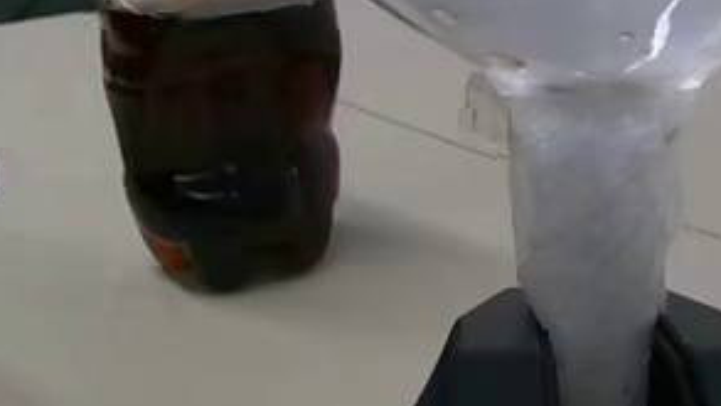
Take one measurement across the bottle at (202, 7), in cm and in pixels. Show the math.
Physical span ≈ 6.3 cm
Edge pixels: (102, 13), (330, 0)
Apparent span = √((330 - 102)² + (13 - 0)²) = 228 px
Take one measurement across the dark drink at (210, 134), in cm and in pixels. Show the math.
Physical span ≈ 6.1 cm
Edge pixels: (121, 149), (330, 115)
Apparent span = √((330 - 121)² + (149 - 115)²) = 212 px
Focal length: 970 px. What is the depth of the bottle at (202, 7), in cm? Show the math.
Distance from the camera = focal length · physical span / apparent span = 970 · 6.3 / 228 = 26.8 cm
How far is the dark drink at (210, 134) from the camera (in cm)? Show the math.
Distance from the camera = focal length · physical span / apparent span = 970 · 6.1 / 212 = 27.9 cm
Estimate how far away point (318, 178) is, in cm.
29.3
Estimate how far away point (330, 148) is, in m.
0.30
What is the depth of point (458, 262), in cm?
31.6
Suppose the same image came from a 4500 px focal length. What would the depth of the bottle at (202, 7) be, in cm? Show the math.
Distance from the camera = focal length · physical span / apparent span = 4500 · 6.3 / 228 = 124.3 cm
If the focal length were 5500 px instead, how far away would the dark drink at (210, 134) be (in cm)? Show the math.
Distance from the camera = focal length · physical span / apparent span = 5500 · 6.1 / 212 = 158.3 cm
